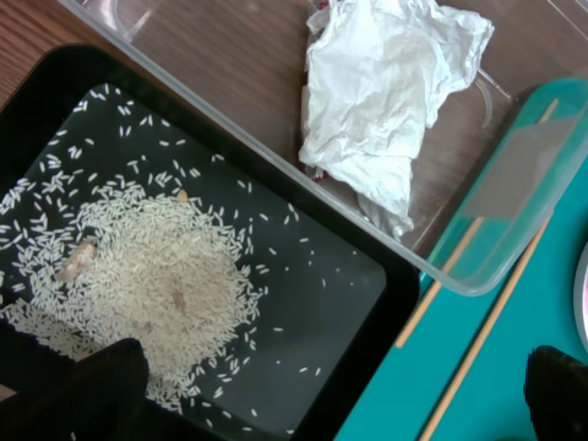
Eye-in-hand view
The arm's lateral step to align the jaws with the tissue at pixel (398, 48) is 38mm to the right.
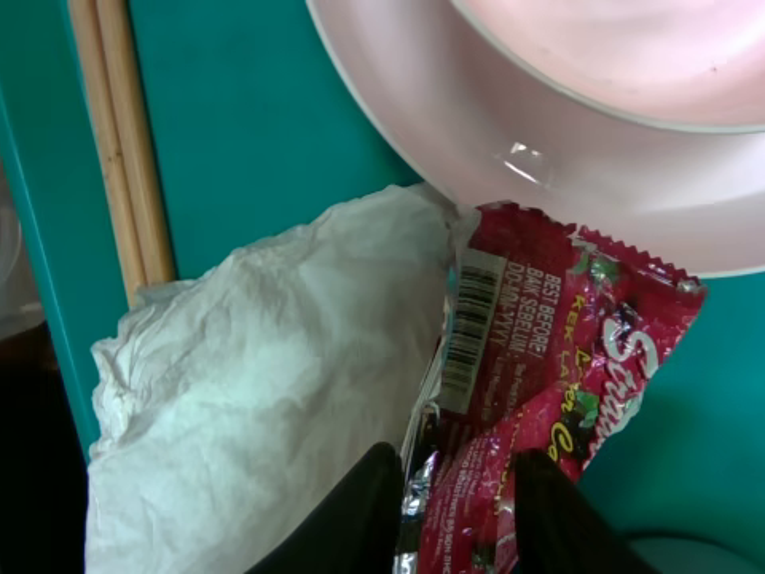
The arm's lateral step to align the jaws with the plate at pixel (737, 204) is 70mm to the right.
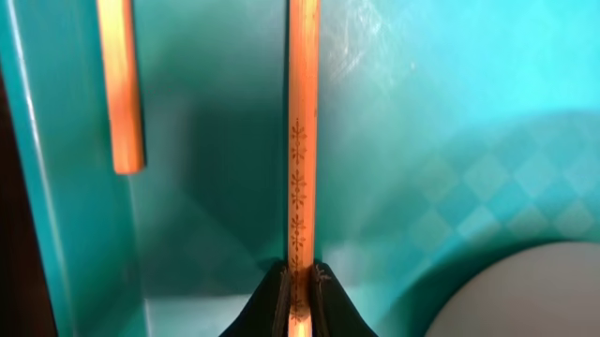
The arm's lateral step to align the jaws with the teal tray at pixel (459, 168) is 51mm to the right.
